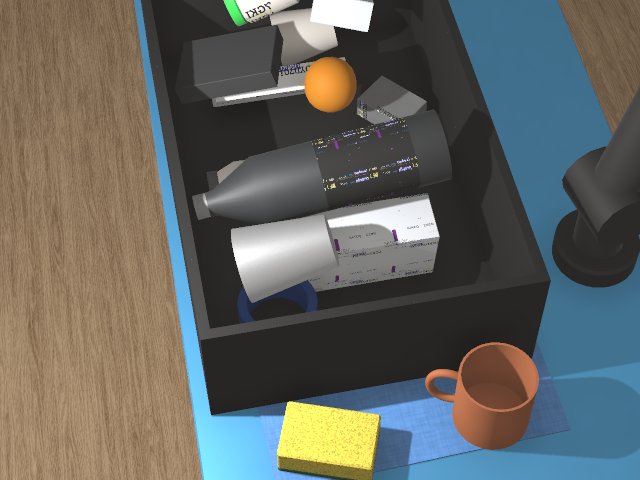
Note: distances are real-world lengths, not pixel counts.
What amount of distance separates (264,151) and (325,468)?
499 mm

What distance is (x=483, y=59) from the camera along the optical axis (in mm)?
1956

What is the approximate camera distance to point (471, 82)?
66.78 inches

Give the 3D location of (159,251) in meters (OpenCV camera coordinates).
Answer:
(-0.301, 0.022, 2.513)

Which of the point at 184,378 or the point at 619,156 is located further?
the point at 184,378

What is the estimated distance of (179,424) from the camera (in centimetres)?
229.8

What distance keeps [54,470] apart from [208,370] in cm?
82.3

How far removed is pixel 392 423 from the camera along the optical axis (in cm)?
160.2

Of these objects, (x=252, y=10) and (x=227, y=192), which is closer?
(x=227, y=192)

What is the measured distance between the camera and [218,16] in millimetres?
1900

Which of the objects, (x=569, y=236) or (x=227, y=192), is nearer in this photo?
(x=227, y=192)

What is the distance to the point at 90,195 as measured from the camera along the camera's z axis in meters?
2.592

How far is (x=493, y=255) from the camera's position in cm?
171.3

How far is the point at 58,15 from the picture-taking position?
9.457 ft

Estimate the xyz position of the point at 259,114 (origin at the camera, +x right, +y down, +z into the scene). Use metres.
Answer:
(-0.085, -0.177, 1.888)

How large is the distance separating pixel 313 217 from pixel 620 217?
368 millimetres

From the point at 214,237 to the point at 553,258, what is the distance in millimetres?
443

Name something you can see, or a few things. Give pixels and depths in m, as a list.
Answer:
- bottle (333, 172): 1.594 m
